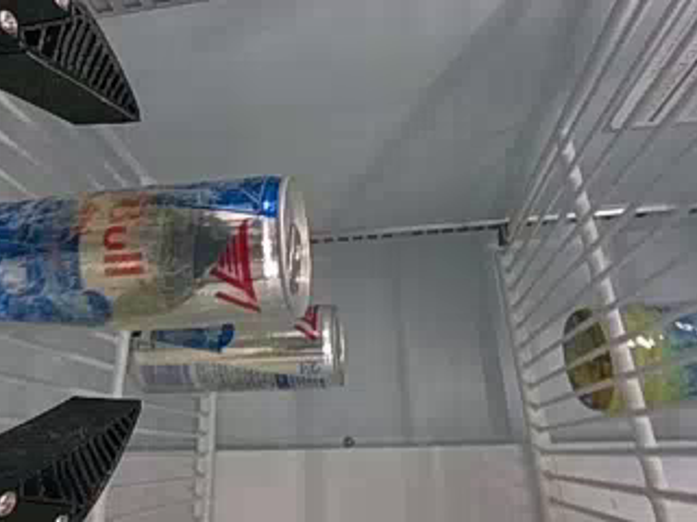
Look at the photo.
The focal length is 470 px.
**Question:** Any back can in view? Write 1 for yes and 0 for no.
**Answer:** 1

**Question:** distance camera the surface at (504, 281)
Tell me briefly.
**Answer:** Roughly 0.435 metres.

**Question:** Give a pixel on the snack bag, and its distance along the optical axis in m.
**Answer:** I'd need a view that shows the snack bag, and this one doesn't.

